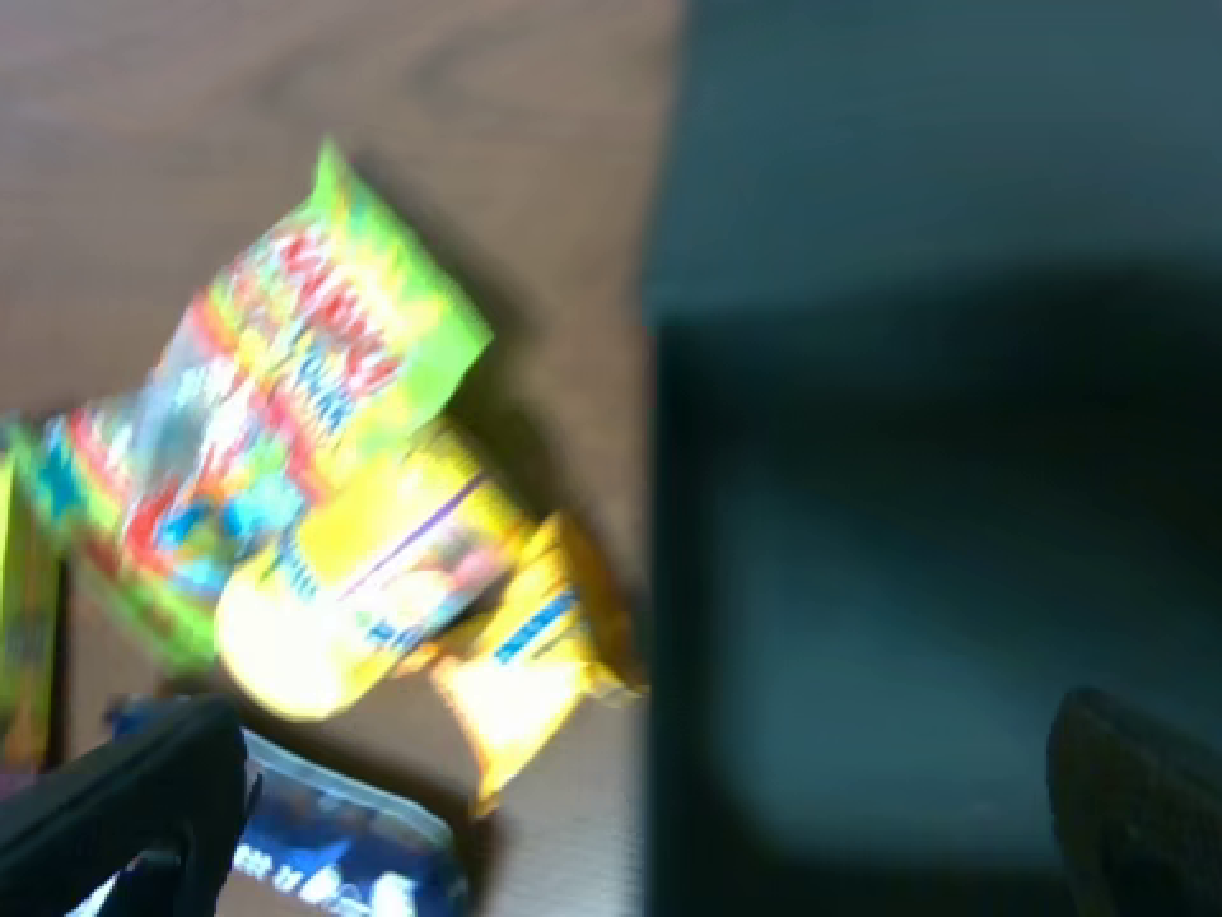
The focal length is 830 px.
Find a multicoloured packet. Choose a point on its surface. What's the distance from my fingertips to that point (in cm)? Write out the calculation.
Where the fingertips would meet: pixel (632, 758), depth ≈ 9.5 cm
Multicoloured packet: pixel (367, 576), depth ≈ 24.9 cm
Forward = object depth - fingertip depth = 24.9 - 9.5 = 15.4 cm
Right of the fingertips ≈ -8.0 cm
Down from the fingertips ≈ 0.2 cm
Total distance = sqrt(forward^2 + right^2 + down^2) = sqrt(15.4^2 + (-8.0)^2 + 0.2^2) = 17.4 cm
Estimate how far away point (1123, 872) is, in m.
0.082
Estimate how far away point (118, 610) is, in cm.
32.9
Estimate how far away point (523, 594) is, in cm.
26.1
